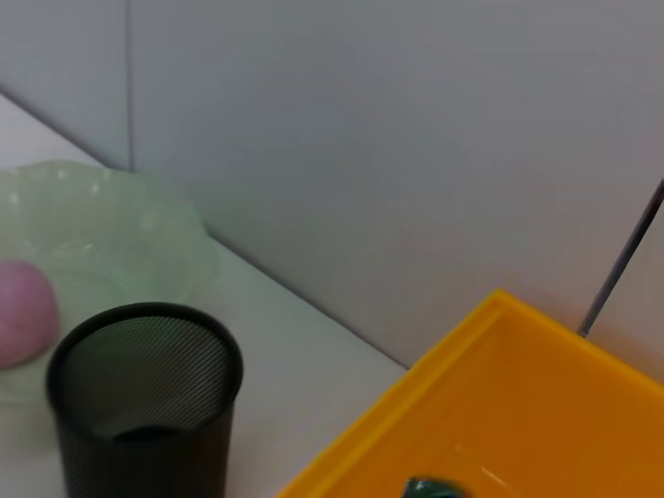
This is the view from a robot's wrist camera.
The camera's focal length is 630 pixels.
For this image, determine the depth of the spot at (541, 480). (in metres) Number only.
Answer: 0.368
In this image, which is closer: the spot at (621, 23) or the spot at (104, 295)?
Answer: spot at (621, 23)
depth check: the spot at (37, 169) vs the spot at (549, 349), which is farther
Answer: spot at (37, 169)
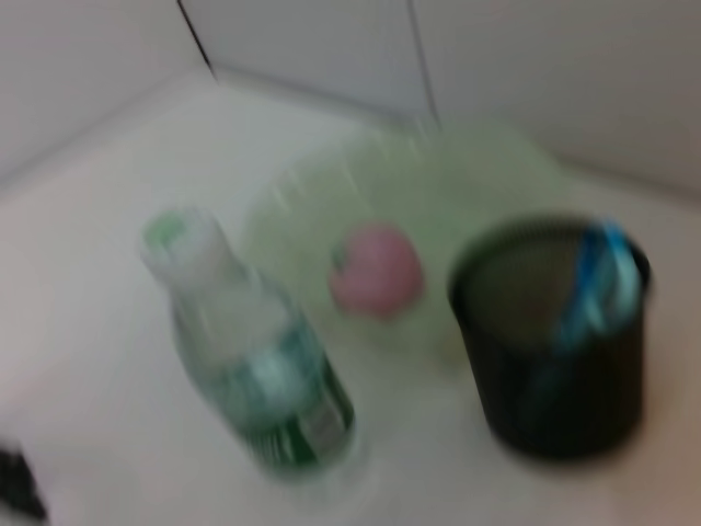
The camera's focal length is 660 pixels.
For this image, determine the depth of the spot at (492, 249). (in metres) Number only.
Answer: 0.311
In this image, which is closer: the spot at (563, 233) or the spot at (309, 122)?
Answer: spot at (563, 233)
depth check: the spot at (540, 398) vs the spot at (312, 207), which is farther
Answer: spot at (312, 207)
